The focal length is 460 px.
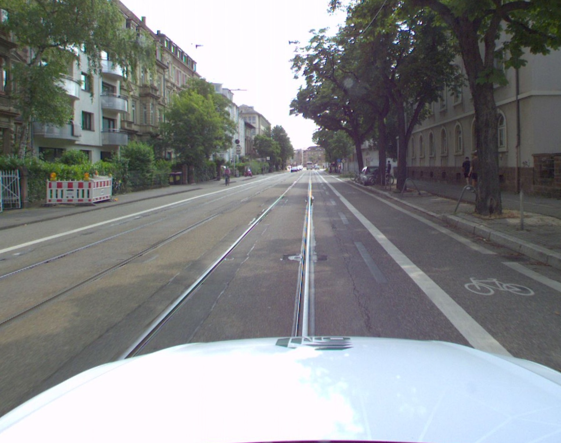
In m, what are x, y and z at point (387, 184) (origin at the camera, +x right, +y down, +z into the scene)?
(7.47, -2.59, 31.00)

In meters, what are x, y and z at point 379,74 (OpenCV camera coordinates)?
(4.95, -7.23, 21.68)

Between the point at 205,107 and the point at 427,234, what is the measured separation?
127 ft

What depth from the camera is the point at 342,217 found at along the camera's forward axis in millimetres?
13288

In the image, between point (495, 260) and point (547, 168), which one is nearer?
point (495, 260)

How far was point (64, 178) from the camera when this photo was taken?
21.3 metres

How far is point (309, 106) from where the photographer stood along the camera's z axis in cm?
4055

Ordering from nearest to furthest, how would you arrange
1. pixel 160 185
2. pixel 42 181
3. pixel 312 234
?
pixel 312 234 < pixel 42 181 < pixel 160 185

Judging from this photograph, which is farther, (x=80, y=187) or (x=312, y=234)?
(x=80, y=187)

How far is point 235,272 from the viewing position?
692 cm

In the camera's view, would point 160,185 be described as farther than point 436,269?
Yes

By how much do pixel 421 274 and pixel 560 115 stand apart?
48.7 ft

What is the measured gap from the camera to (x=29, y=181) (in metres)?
18.7

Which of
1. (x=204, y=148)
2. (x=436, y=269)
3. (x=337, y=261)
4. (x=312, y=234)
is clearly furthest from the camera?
(x=204, y=148)

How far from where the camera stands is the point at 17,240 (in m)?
10.8

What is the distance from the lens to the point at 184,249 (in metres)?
8.81

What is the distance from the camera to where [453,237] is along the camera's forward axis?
967cm

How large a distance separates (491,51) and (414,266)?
6772mm

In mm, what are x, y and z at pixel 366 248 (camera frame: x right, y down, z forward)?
(1622, 476, 8495)

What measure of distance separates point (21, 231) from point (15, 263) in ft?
16.9

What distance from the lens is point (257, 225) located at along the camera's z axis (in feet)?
39.0

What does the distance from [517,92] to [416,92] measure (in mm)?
5483

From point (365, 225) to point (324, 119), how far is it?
31.8 m
